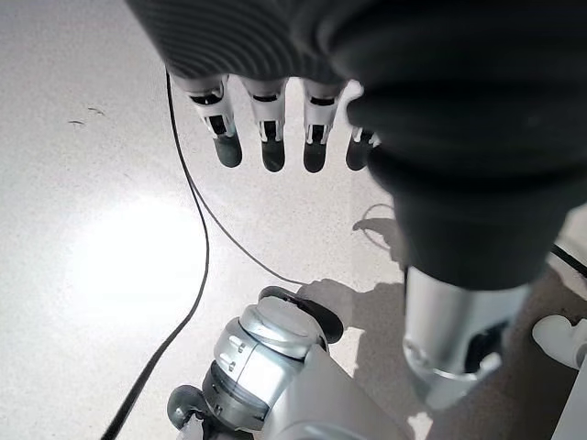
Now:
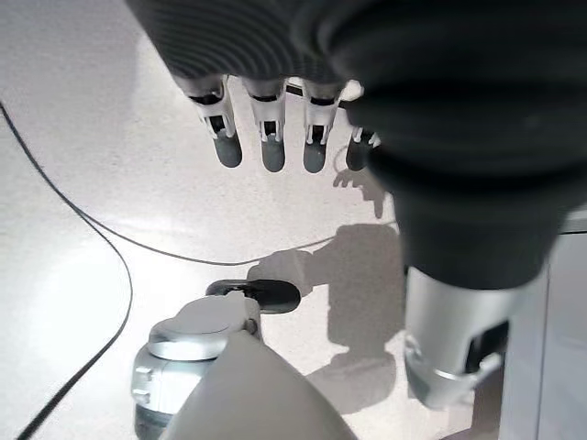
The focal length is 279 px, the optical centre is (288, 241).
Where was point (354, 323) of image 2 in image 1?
[383, 382]
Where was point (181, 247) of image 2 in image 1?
[256, 243]
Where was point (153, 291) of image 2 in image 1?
[219, 270]
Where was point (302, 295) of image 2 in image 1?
[343, 332]
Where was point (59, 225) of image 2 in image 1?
[170, 185]
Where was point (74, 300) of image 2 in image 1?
[155, 251]
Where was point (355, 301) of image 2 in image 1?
[392, 361]
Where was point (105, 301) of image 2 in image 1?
[178, 262]
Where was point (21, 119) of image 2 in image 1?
[178, 92]
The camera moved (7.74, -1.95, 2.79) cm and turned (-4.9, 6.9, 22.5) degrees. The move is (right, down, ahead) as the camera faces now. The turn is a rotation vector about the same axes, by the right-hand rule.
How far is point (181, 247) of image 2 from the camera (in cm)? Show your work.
In image 1: (256, 243)
Lens distortion: small
Corrected for the turn = (256, 243) rotated by (4.9, -6.9, -22.5) degrees = (221, 238)
Parallax in x = 221 - 181 = 40 px
Pixels from centre = 221 - 288 = -67 px
Depth = (focal length · move right - pixels from centre · move ahead) / parallax = (279 · 7.74 - (-67) · 2.79) / 40 = (2159.46 - (-186.93)) / 40 = 2346.39 / 40 = 58.7 cm
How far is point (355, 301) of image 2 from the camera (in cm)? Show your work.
In image 1: (392, 361)
Lens distortion: small
Corrected for the turn = (392, 361) rotated by (4.9, -6.9, -22.5) degrees = (384, 291)
Parallax in x = 384 - 355 = 29 px
Pixels from centre = 384 - 288 = 96 px
Depth = (focal length · move right - pixels from centre · move ahead) / parallax = (279 · 7.74 - 96 · 2.79) / 29 = (2159.46 - 267.84) / 29 = 1891.62 / 29 = 65.2 cm
